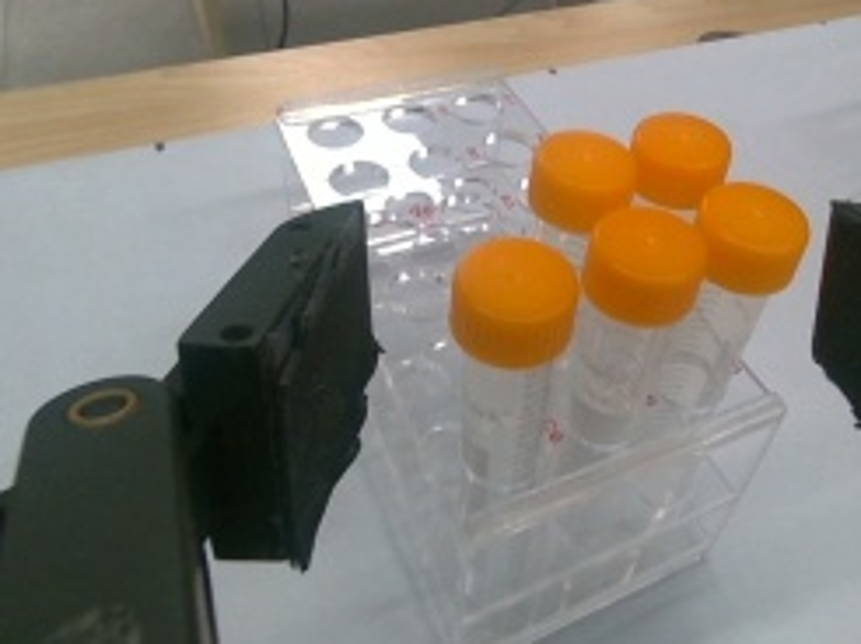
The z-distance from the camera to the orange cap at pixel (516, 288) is 12.3 cm.
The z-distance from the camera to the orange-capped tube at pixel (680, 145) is 15.5 cm.
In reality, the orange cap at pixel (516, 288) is 2.0 cm wide.
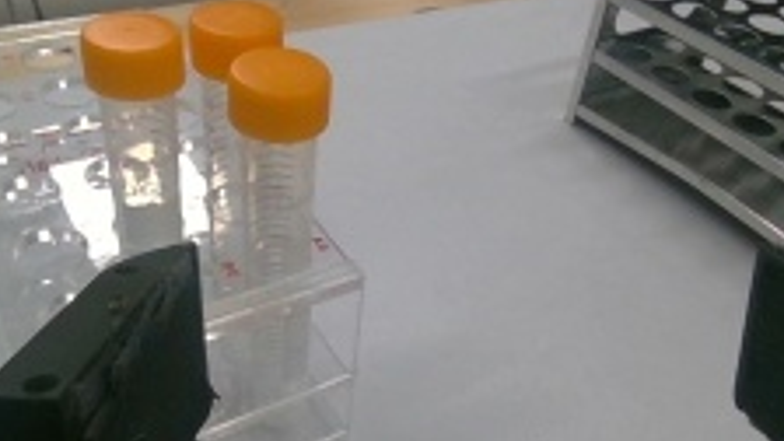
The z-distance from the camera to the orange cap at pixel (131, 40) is 15.6 cm.
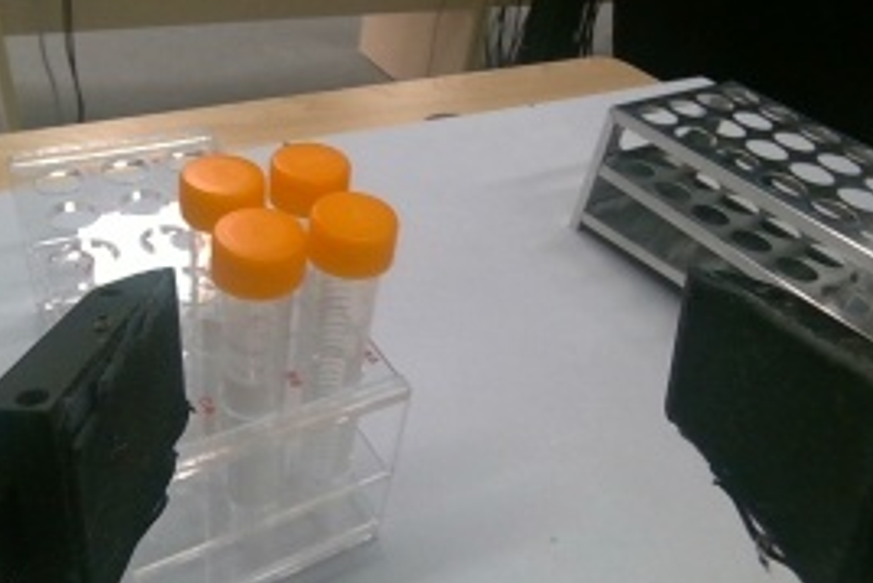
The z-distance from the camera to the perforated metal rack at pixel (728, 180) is 31.2 cm.
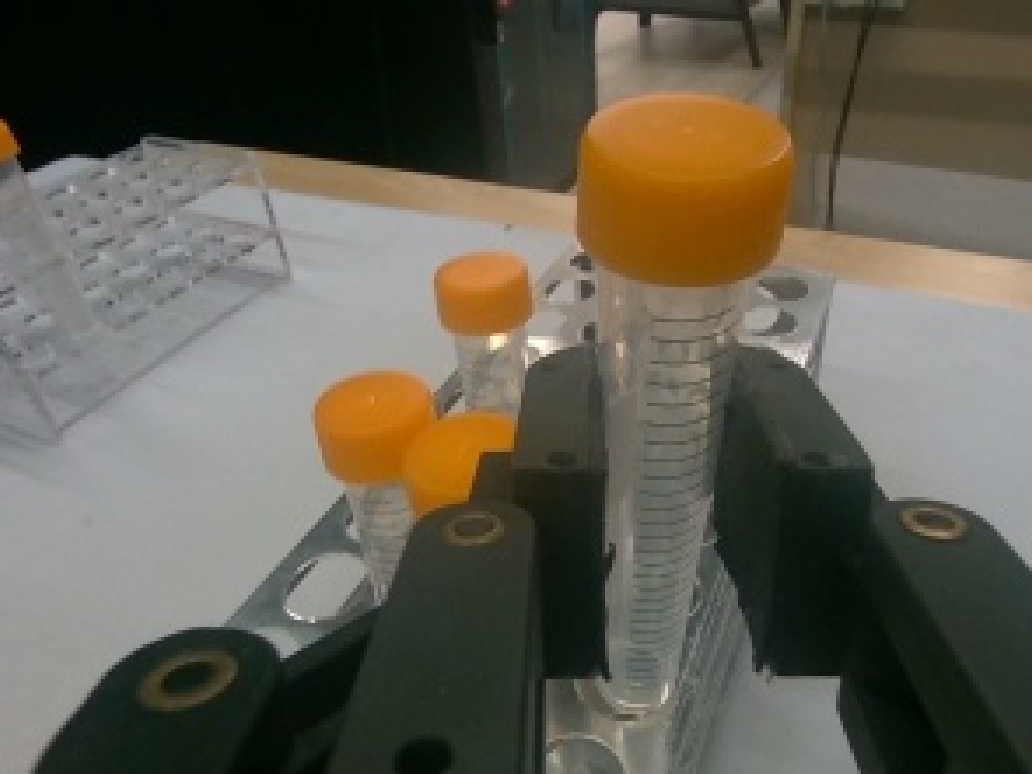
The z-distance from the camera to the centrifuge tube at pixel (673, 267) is 6.9 cm.
